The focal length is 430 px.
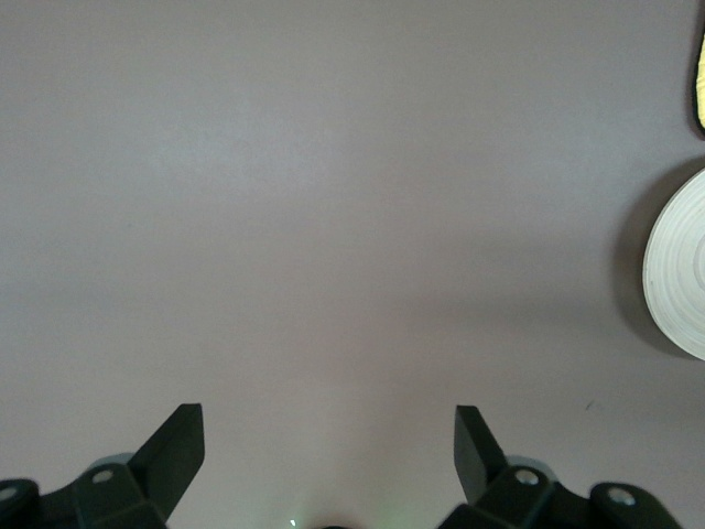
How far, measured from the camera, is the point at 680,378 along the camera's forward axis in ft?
2.117

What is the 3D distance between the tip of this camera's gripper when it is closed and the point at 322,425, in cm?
55.6

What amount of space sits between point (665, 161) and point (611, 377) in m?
0.324

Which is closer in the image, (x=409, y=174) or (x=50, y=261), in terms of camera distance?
(x=409, y=174)

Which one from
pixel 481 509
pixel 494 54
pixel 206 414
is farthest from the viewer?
pixel 206 414

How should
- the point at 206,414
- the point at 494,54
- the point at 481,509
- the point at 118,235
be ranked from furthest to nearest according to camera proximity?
the point at 206,414 → the point at 118,235 → the point at 494,54 → the point at 481,509

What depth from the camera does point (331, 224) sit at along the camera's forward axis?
0.626m

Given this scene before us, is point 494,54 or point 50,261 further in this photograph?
point 50,261

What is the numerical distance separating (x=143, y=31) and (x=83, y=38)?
0.289ft

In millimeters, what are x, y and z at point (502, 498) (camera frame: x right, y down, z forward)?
(34, 52, 97)

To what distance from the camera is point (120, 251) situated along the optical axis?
2.129ft

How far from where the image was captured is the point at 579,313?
63.4 cm

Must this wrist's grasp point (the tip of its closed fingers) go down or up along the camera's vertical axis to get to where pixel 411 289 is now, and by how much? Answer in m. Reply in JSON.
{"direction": "up", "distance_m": 0.032}

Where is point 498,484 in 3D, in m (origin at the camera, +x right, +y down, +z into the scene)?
(0.035, 0.052, 0.103)

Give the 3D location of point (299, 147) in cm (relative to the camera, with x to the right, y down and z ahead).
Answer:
(-8.1, -17.4, 60.9)

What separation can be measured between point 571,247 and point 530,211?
0.267 feet

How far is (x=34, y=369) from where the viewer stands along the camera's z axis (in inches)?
27.21

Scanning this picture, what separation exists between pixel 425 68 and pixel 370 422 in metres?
0.534

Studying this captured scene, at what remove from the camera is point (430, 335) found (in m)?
0.650

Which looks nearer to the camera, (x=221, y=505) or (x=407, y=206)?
(x=407, y=206)

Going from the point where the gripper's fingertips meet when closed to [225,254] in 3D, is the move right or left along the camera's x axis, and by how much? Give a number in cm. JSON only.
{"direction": "left", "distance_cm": 18.6}

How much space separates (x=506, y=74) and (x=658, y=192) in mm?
273

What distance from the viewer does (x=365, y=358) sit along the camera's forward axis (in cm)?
66.2

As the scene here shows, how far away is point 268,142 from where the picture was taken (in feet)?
2.002

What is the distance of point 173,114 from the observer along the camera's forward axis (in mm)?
609

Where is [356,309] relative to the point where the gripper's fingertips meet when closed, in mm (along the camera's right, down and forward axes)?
(11, -2, 484)

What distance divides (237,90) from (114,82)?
179 mm
